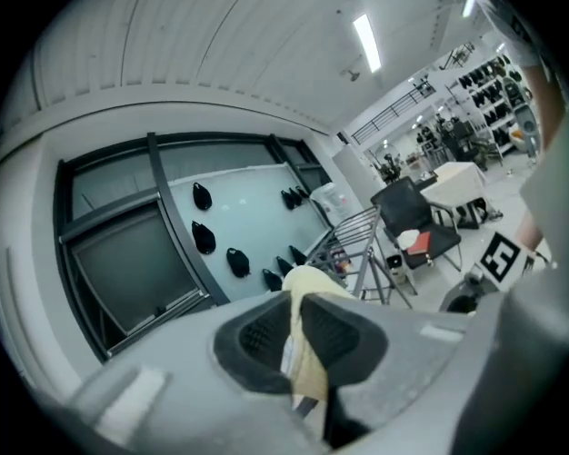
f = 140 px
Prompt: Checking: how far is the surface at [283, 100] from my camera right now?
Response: 167.0 centimetres

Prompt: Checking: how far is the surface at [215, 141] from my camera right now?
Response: 139.5 centimetres

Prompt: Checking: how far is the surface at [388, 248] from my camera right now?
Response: 141.7 centimetres

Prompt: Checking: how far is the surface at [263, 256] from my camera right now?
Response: 122.2 centimetres

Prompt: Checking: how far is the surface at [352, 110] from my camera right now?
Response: 261.9 centimetres

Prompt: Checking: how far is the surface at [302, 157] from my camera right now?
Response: 259.2 centimetres

